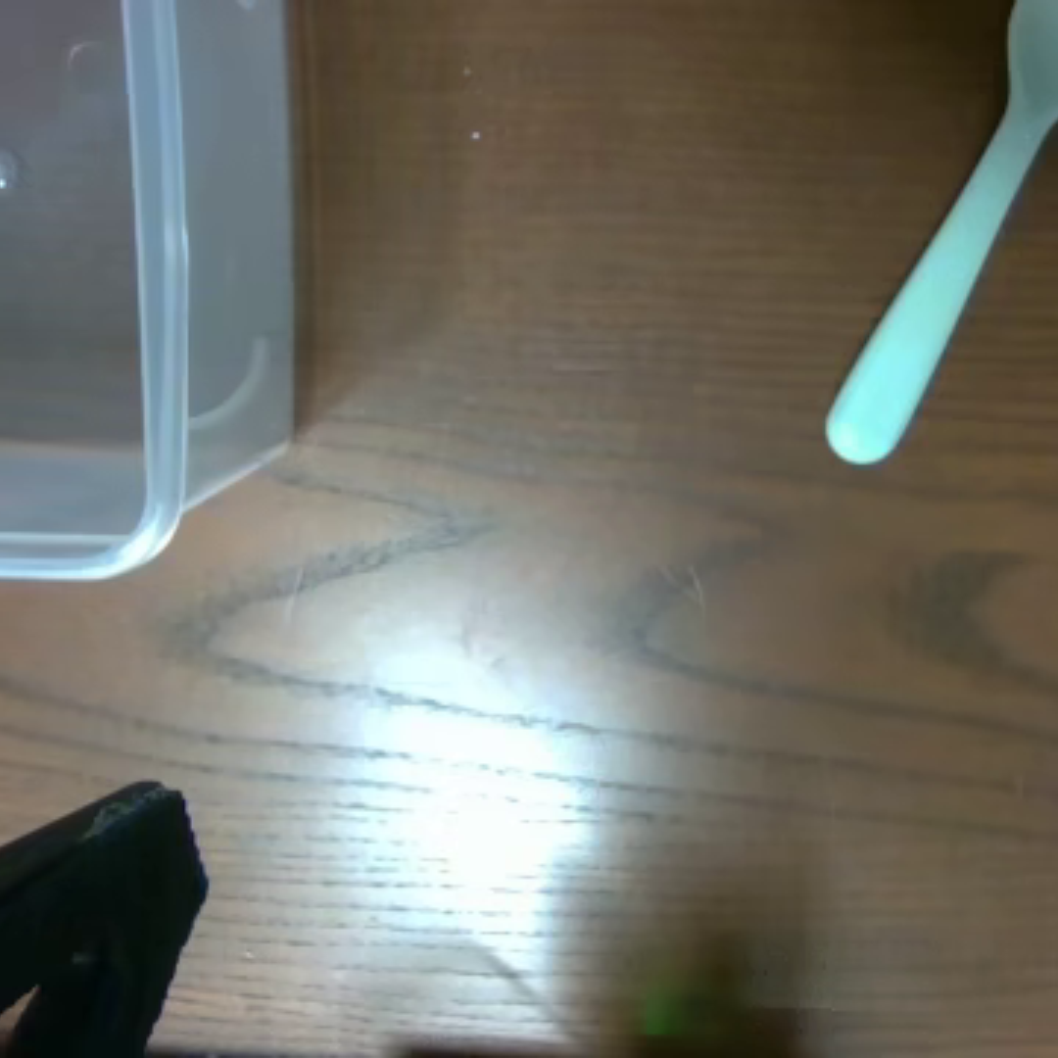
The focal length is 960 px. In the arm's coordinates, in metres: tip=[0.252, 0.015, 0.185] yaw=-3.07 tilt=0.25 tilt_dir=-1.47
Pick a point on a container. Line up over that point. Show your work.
Container: pixel (4, 166)
Spot straight below the gripper: (646, 523)
Error right in the image ≈ -0.185 m
Error up in the image ≈ 0.104 m
Image right, in the arm's axes = (cos(yaw), sin(yaw)) = (cos(-3.07), sin(-3.07)) = (-0.997, -0.072)
Image up, in the arm's axes = (-sin(yaw), cos(yaw)) = (0.072, -0.997)
Move = error right × image right + error up × image up = -0.185 × (-0.997, -0.072) + 0.104 × (0.072, -0.997) = (0.192, -0.090) m
Target = tip + move = (0.252, 0.015) + (0.192, -0.090) = (0.444, -0.075) m
Length of the move = √(0.192² + (-0.090)²) = 0.212 m
Lined up already (within 0.02 m)? 0.212 ≥ 0.02, so no
